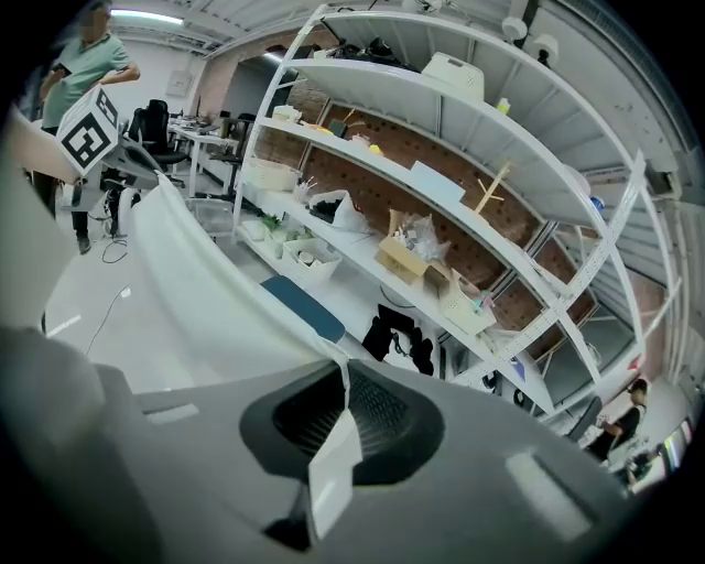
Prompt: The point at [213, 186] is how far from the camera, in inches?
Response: 73.7

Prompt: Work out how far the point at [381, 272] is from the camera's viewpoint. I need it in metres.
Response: 0.777

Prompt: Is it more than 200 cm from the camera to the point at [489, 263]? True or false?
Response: false

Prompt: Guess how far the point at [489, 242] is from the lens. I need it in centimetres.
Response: 52.2

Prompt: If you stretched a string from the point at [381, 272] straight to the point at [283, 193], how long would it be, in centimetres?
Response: 81.8

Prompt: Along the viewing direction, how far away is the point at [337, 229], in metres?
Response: 0.878

